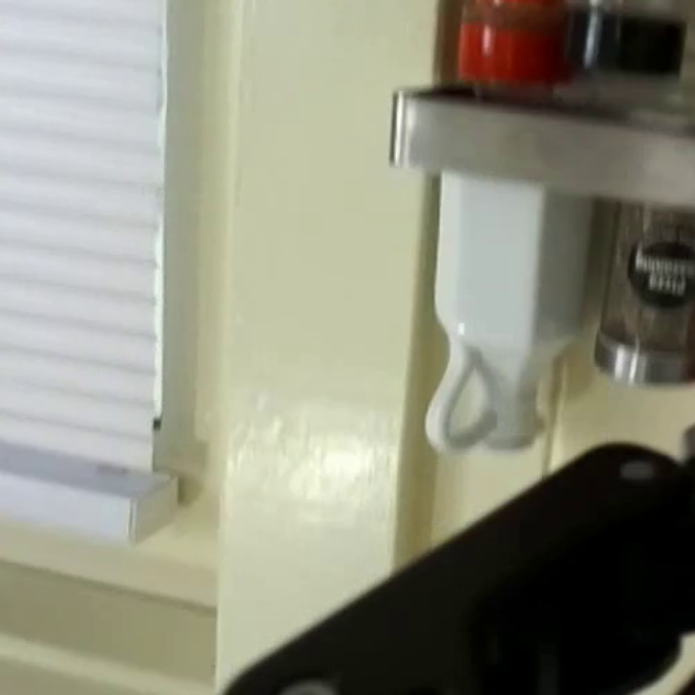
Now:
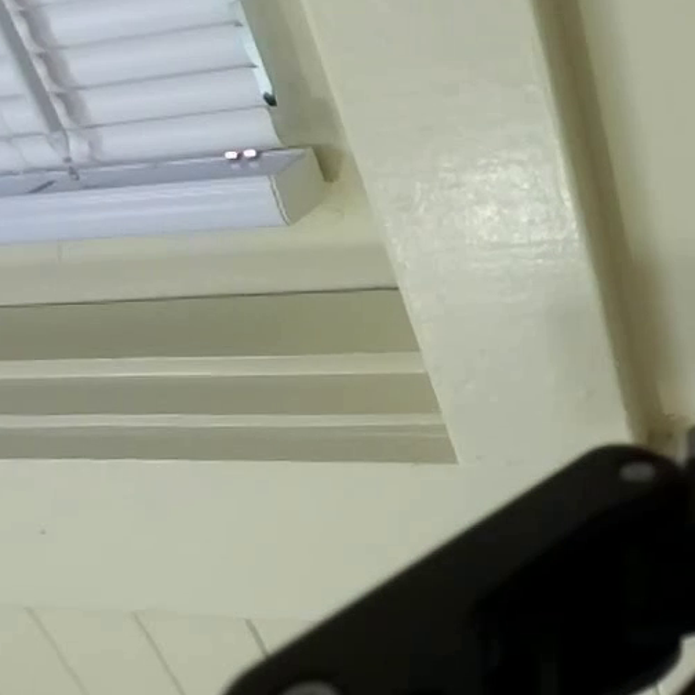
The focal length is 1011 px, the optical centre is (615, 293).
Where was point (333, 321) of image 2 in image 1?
[138, 631]
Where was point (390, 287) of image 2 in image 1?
[201, 608]
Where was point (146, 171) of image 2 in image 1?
[21, 461]
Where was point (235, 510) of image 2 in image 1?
out of view
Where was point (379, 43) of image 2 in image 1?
[272, 466]
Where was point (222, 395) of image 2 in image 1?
[9, 682]
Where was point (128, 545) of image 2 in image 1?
out of view
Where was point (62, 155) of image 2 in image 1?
out of view
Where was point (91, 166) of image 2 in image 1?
out of view
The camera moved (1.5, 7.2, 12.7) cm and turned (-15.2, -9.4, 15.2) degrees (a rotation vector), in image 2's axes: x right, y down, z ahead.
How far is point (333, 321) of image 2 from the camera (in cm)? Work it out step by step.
In image 1: (138, 631)
Lens distortion: small
Without the rotation = (138, 631) rotated by (15.2, 9.4, -15.2) degrees = (407, 422)
Parallax in y = 422 - 321 = 101 px
Pixels from centre = 422 - 293 = 129 px
Depth = (focal length × move down - pixels from centre × move ahead) / parallax = (1011 × 7.2 - 129 × 12.7) / 101 = (7279.2 - 1638.3) / 101 = 5640.9 / 101 = 55.9 cm
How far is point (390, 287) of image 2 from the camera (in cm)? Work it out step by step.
In image 1: (201, 608)
Lens distortion: small
Without the rotation = (201, 608) rotated by (15.2, 9.4, -15.2) degrees = (452, 391)
Parallax in y = 391 - 287 = 104 px
Pixels from centre = 391 - 293 = 98 px
Depth = (focal length × move down - pixels from centre × move ahead) / parallax = (1011 × 7.2 - 98 × 12.7) / 104 = (7279.2 - 1244.6) / 104 = 6034.6 / 104 = 58.0 cm
